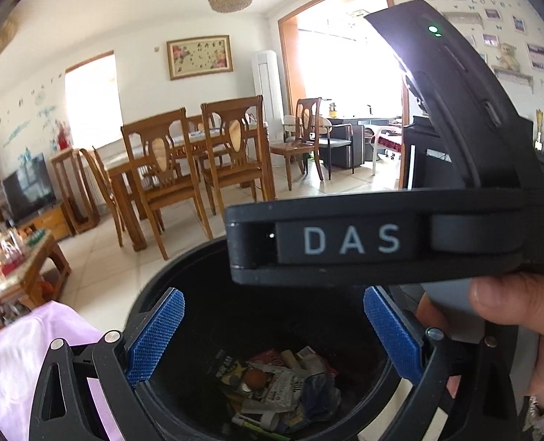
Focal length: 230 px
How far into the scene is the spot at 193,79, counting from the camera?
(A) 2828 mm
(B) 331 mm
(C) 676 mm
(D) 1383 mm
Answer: (A) 2828 mm
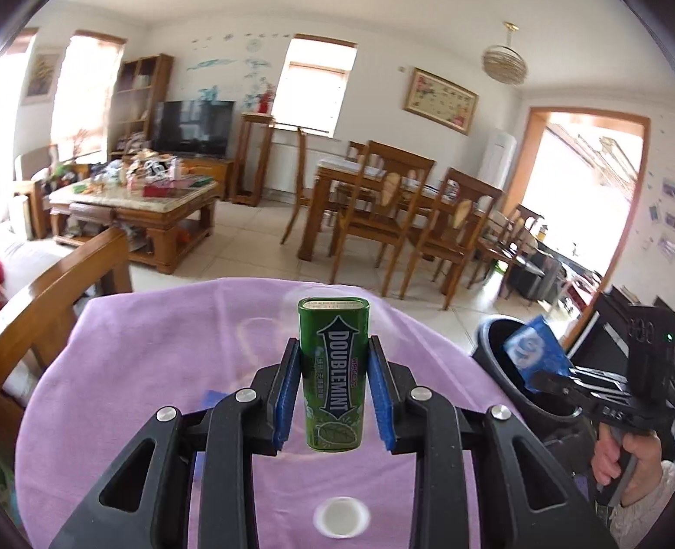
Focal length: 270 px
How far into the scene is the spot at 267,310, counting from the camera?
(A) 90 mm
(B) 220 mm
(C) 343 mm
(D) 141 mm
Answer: (C) 343 mm
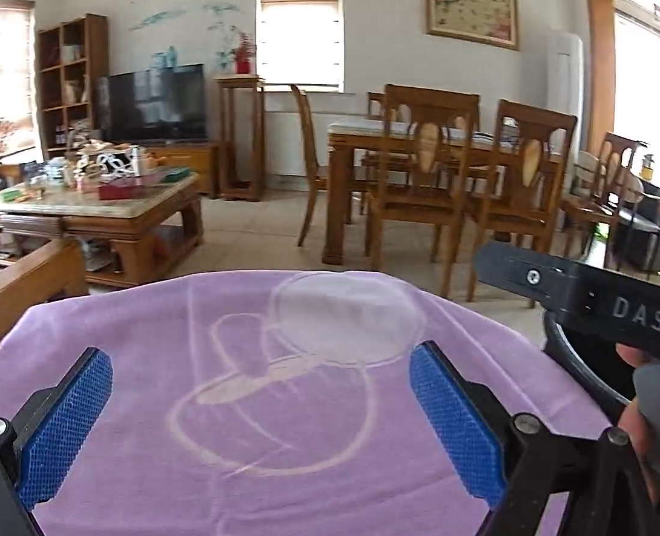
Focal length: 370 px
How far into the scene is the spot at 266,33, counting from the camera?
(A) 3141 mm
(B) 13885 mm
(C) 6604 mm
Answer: (A) 3141 mm
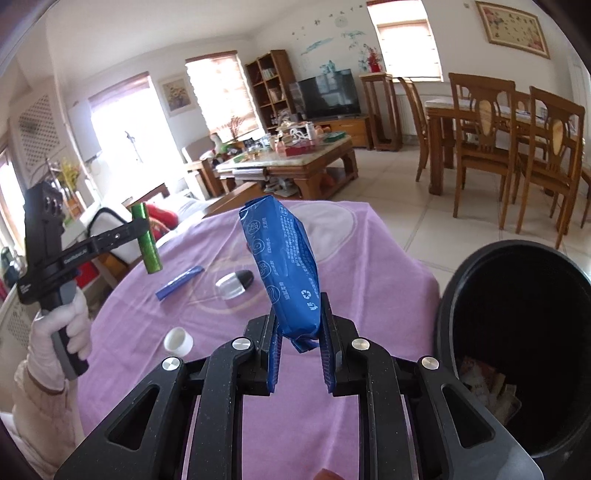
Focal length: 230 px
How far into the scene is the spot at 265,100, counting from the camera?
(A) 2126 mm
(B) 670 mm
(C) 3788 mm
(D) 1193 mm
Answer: (C) 3788 mm
